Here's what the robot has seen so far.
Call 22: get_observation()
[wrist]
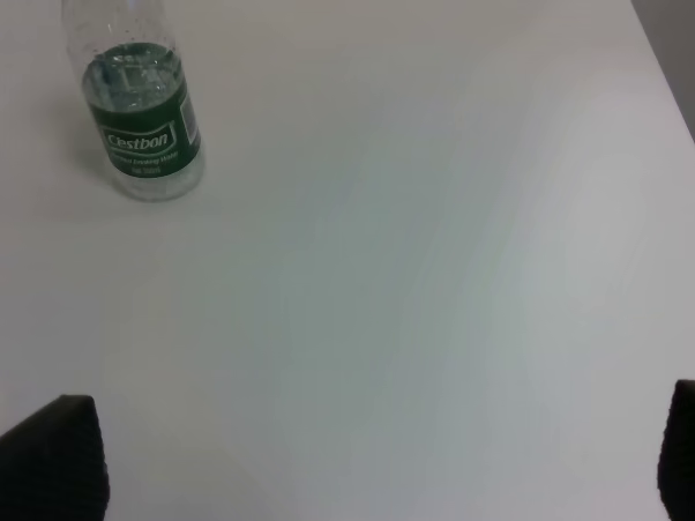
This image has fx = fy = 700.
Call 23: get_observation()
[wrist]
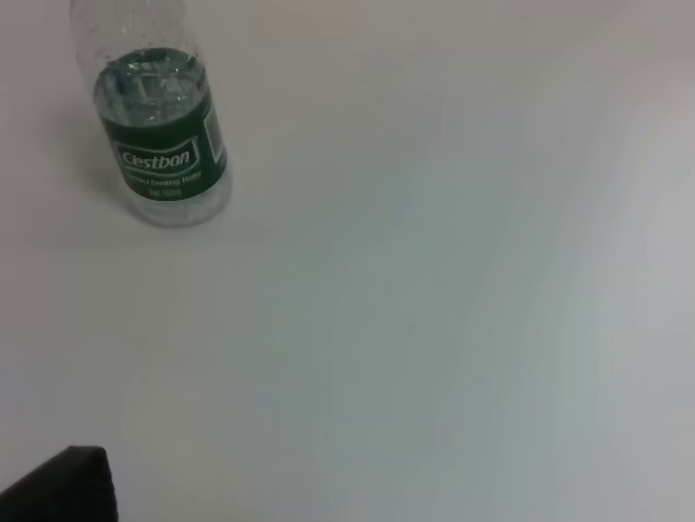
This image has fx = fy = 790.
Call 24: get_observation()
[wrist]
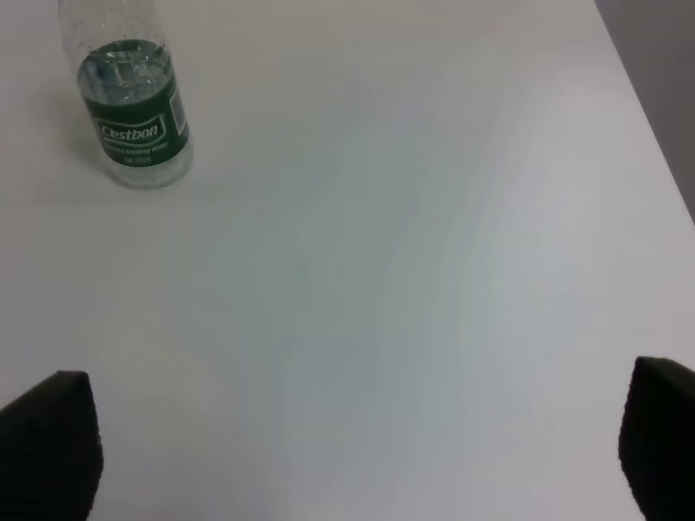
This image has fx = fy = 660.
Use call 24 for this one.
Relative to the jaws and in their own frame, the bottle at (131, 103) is 11.8 centimeters left, 1.0 centimeters up and 28.9 centimeters forward.
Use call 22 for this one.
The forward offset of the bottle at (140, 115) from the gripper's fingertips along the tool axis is 29.0 centimeters.
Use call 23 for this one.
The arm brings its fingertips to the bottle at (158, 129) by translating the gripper 11.8 centimeters left, 0.8 centimeters up and 29.0 centimeters forward.
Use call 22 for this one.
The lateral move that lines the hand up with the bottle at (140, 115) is 11.8 centimeters left.
